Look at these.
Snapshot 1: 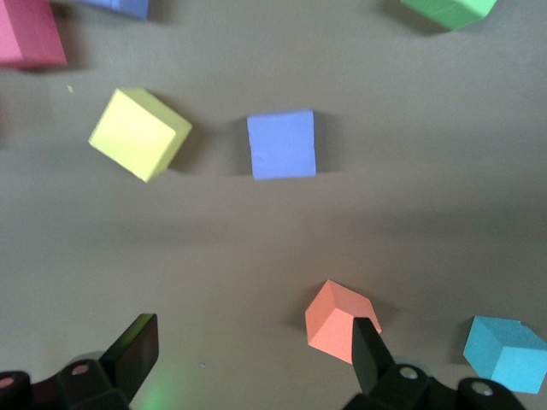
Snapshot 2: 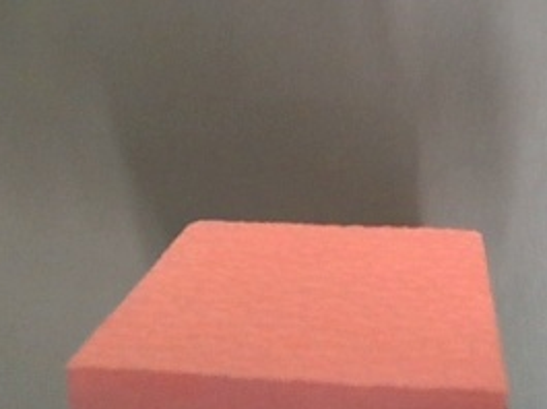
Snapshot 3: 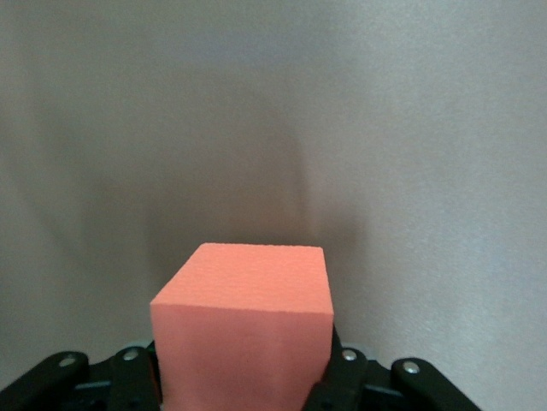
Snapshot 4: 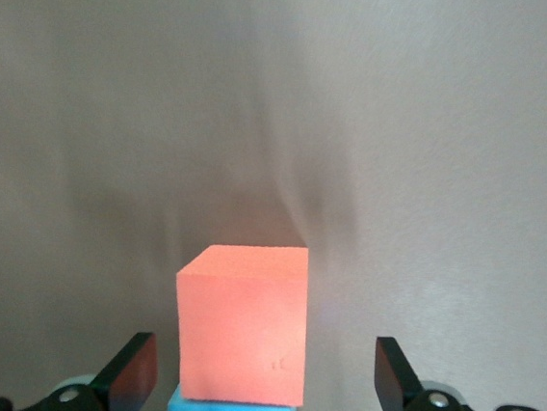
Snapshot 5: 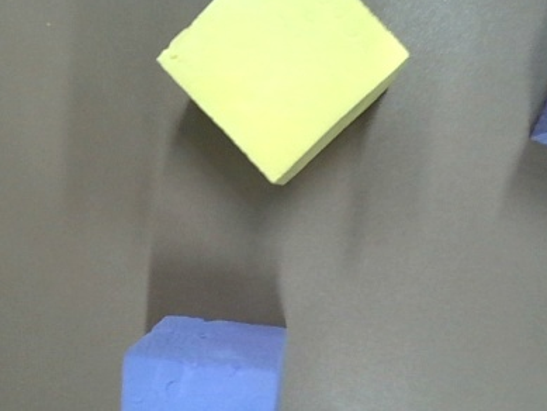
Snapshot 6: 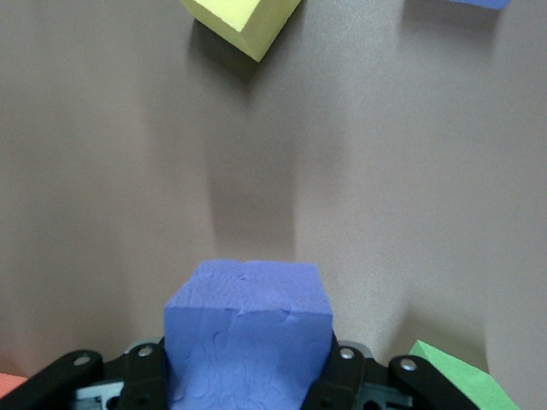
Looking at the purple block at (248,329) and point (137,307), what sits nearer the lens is the purple block at (248,329).
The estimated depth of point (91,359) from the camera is 11 centimeters.
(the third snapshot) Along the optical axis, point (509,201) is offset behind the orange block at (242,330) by 4 centimeters.
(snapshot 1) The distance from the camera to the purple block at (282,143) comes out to 30 centimeters.
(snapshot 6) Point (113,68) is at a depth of 25 centimeters.
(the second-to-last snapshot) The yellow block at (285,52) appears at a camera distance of 19 centimeters.
